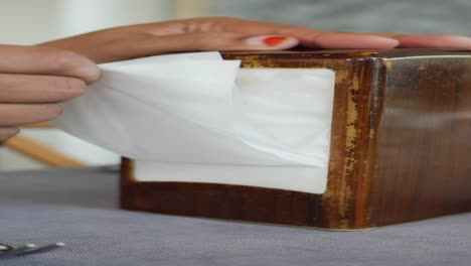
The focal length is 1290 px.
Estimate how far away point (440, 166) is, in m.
0.683
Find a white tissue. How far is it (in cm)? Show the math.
Pixel: (207, 113)
Opposite edges: (64, 105), (330, 119)
Apparent span = √((330 − 64)² + (119 − 105)²) = 266 px
Physical span ≈ 13.5 cm
Distance from the camera = focal length × physical span ÷ apparent span = 1290 × 13.5 ÷ 266 = 65.5 cm
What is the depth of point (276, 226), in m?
0.657
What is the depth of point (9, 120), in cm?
64.4
